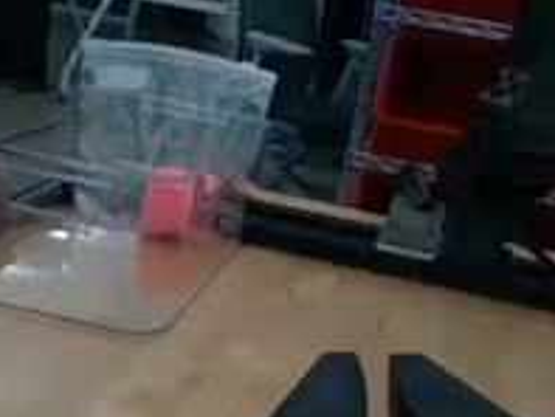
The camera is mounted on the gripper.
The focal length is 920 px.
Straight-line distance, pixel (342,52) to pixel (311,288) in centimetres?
About 237.5 centimeters.
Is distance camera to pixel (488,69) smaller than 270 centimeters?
Yes.
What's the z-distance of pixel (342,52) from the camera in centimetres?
About 299.9 centimeters.
